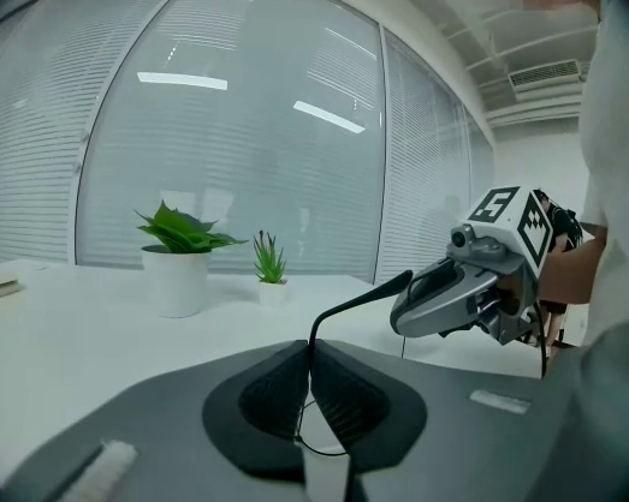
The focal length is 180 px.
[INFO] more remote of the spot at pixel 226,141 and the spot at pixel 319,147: spot at pixel 319,147
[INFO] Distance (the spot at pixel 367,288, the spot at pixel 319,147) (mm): 501
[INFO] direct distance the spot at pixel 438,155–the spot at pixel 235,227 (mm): 1209
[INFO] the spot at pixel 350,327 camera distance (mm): 283
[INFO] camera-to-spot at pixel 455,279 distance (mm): 166
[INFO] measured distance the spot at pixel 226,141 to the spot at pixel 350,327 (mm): 575
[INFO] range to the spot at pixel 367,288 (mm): 527
